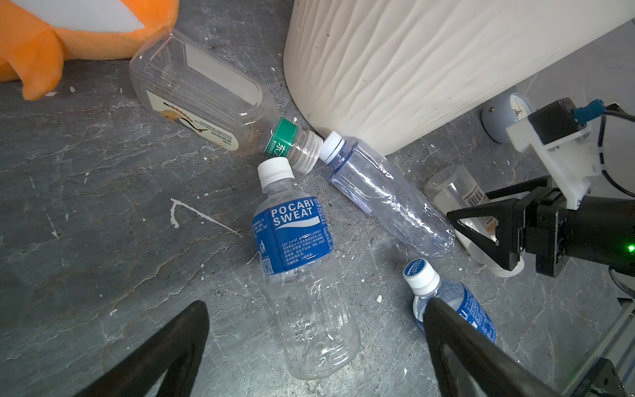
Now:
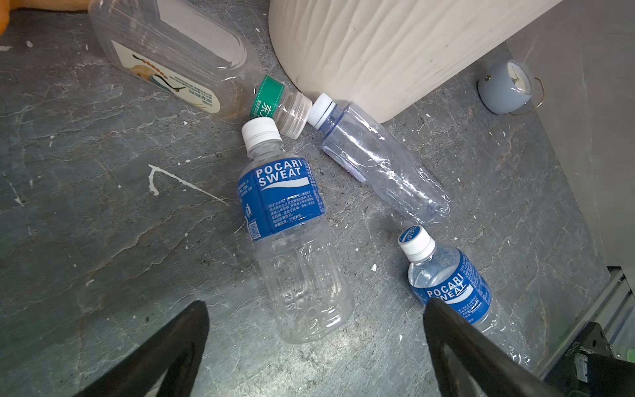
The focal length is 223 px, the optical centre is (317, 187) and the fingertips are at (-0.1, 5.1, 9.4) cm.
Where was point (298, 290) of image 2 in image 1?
[306, 321]
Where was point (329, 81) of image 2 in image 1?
[339, 120]
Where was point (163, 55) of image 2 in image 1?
[190, 102]
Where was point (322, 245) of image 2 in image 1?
[331, 283]
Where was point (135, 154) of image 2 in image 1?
[159, 188]
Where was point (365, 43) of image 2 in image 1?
[374, 92]
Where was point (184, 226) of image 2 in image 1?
[200, 258]
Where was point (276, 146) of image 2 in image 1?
[290, 184]
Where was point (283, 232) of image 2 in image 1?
[295, 270]
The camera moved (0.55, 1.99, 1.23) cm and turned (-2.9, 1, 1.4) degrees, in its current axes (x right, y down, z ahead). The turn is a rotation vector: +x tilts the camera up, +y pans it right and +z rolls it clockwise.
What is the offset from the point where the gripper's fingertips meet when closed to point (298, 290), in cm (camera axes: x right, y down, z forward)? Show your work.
Match in image 1: (306, 321)
Lens distortion: small, but non-square pixels can throw off triangulation
Depth by eye ≈ 15.4 cm
Right of the camera ≈ -1.3 cm
Down from the camera ≈ 6.7 cm
From the fingertips = (right, down, depth) - fingertips = (-1.3, 6.7, 15.4) - (-0.1, 5.1, 9.4) = (-1.2, 1.6, 6.0) cm
Between the fingers? no
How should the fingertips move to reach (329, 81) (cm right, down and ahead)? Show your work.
Match in image 1: (339, 120)
Lens distortion: small, but non-square pixels can throw off triangulation
Depth by eye ≈ 22.8 cm
Right of the camera ≈ 1.2 cm
Down from the camera ≈ -10.1 cm
From the fingertips = (right, down, depth) - fingertips = (1.2, -10.1, 22.8) - (-0.1, 5.1, 9.4) = (1.3, -15.2, 13.4) cm
Between the fingers? no
